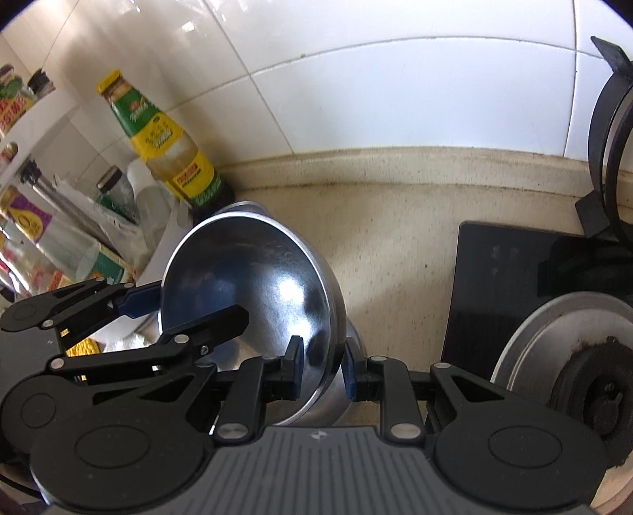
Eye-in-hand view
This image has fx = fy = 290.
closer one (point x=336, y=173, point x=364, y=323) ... point x=364, y=323
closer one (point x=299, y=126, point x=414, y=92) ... point x=414, y=92
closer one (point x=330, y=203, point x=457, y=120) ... point x=457, y=120
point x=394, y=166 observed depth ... 0.297 metres
